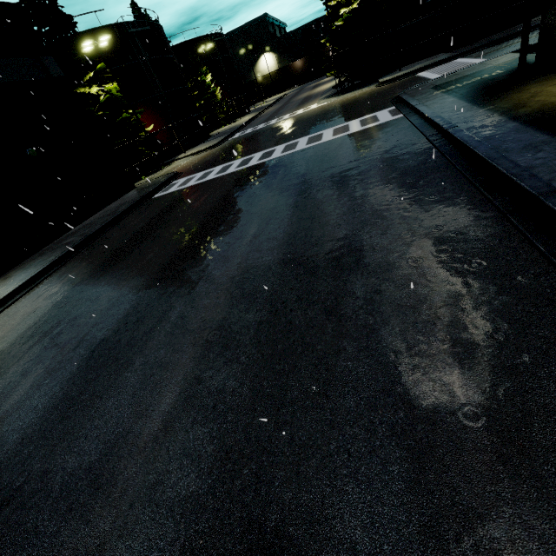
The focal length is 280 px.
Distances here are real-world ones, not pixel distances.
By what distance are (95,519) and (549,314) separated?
5.60m

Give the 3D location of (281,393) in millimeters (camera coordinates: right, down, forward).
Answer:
(39, 1469, 3521)

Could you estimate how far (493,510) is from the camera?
212 cm

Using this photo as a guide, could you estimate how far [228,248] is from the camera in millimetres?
7527

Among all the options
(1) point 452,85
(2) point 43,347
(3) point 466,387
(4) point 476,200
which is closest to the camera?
(3) point 466,387

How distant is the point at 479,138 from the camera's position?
276 inches

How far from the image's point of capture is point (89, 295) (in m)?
8.20

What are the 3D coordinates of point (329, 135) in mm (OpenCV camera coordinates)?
(2651, -7285, 14258)

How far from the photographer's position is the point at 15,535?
127 inches

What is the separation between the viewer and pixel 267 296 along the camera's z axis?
5.24 metres

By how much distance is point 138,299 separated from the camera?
695cm

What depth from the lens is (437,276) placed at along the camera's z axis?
4191 millimetres

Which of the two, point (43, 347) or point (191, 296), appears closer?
point (191, 296)

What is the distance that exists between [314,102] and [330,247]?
29312 mm

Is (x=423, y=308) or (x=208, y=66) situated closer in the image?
(x=423, y=308)

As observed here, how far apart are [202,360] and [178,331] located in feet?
3.75

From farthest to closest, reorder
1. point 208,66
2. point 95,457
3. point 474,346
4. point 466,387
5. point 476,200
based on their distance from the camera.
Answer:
point 208,66, point 476,200, point 95,457, point 474,346, point 466,387

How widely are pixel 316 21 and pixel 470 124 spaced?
77663mm

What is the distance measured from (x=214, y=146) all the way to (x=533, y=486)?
3034 centimetres

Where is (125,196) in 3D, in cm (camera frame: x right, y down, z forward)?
(-1079, -575, 1967)

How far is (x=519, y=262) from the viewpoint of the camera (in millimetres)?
3887

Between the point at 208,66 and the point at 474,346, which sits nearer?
the point at 474,346

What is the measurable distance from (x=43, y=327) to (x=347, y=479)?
28.2ft
